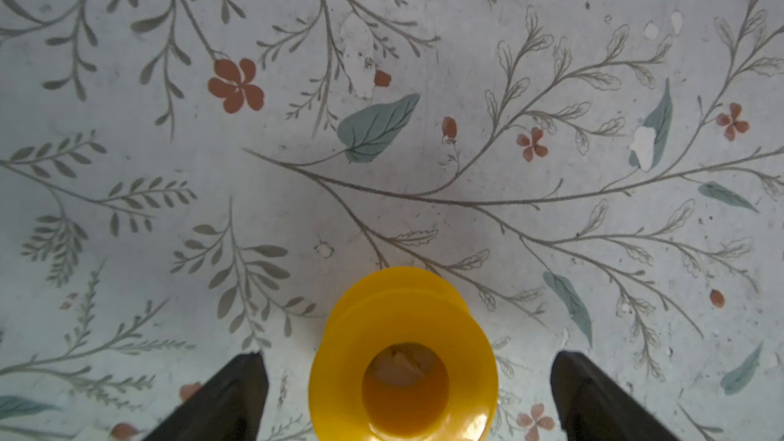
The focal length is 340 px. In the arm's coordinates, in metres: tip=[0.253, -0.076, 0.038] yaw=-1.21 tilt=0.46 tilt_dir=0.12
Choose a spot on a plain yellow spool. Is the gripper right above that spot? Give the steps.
Plain yellow spool: at (399, 436)
Spot straight below the gripper: (409, 322)
Gap right in the picture ≈ -0.005 m
Gap up in the picture ≈ -0.021 m
Picture right, in the arm's axes = (cos(yaw), sin(yaw)) = (cos(-1.21), sin(-1.21)) = (0.353, -0.936)
Picture up, in the arm's axes = (-sin(yaw), cos(yaw)) = (0.936, 0.353)
Move = gap right · picture right + gap up · picture up = -0.005 · (0.353, -0.936) + (-0.021) · (0.936, 0.353) = (-0.021, -0.003) m
Goal = tip + move = (0.253, -0.076) + (-0.021, -0.003) = (0.232, -0.079) m
Distance to move = √((-0.021)² + (-0.003)²) = 0.021 m
Lined up (within 0.02 m)? 0.021 ≥ 0.02, so no
